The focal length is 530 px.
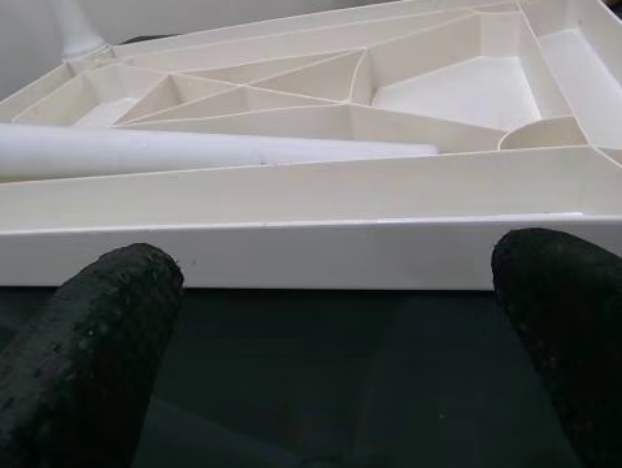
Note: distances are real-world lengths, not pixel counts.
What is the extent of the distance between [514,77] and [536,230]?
0.214m

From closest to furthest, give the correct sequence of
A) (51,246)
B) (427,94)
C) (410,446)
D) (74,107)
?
(410,446) → (51,246) → (427,94) → (74,107)

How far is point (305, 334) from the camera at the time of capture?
0.181 meters

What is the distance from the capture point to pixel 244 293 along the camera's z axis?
0.198 m

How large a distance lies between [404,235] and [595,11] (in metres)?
0.207

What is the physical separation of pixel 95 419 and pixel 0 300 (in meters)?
0.193

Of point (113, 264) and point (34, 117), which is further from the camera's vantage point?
point (34, 117)

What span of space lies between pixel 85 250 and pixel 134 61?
0.852 ft

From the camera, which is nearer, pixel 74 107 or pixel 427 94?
pixel 427 94

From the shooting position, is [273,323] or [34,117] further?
[34,117]

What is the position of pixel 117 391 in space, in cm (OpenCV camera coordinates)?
(-2.6, 2.1, 7.0)

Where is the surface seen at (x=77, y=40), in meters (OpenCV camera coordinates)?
(-0.192, -0.159, 0.425)

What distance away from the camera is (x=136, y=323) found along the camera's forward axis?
0.254 ft

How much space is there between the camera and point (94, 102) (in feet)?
1.311

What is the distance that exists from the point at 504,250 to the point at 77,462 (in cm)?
7.7

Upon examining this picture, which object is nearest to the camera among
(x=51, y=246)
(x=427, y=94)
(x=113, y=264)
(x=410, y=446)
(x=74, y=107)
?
(x=113, y=264)

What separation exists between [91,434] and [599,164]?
0.468 feet

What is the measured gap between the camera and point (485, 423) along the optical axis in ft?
0.481

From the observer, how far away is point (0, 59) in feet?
1.778

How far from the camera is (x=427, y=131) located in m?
0.208

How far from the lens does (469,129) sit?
198 mm

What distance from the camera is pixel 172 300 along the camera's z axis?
0.093m

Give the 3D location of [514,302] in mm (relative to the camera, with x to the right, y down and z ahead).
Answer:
(36, 12, 94)
